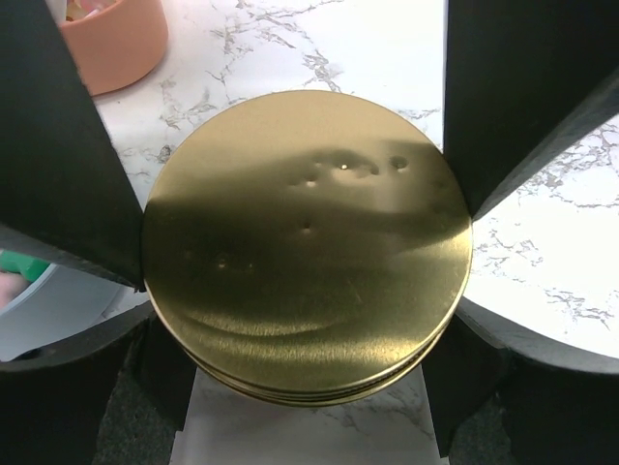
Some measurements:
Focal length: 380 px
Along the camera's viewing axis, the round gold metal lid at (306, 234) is 0.09m out.
